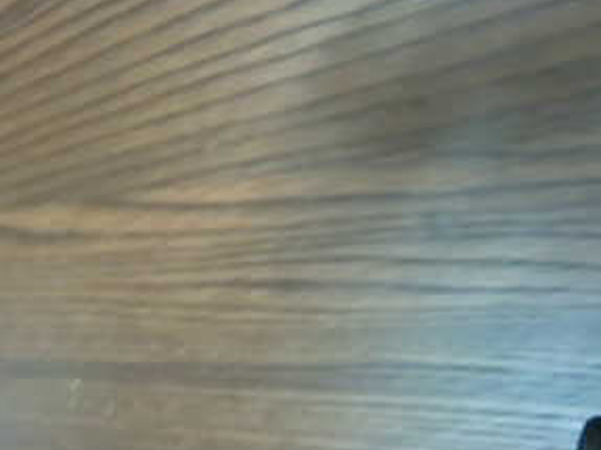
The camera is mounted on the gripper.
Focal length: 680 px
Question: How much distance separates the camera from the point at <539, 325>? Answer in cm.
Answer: 21.9 centimeters.

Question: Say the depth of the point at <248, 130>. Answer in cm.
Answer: 22.9 centimeters.

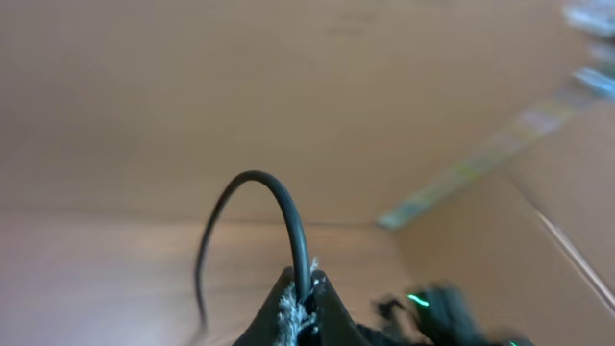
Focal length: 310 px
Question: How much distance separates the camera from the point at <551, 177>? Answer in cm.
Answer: 80.8 centimeters.

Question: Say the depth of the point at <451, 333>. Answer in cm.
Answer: 40.0 centimeters.

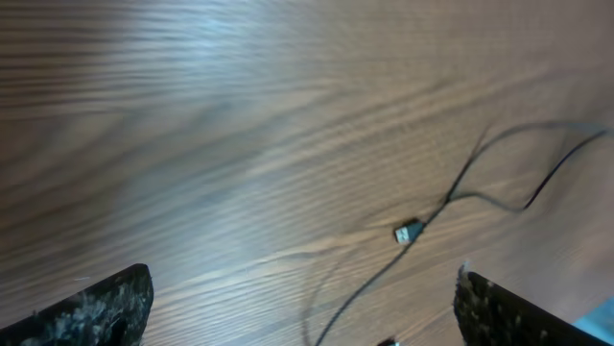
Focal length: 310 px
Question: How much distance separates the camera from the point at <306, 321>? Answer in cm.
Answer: 28.8 centimeters.

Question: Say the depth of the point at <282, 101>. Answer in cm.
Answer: 20.3 centimeters.

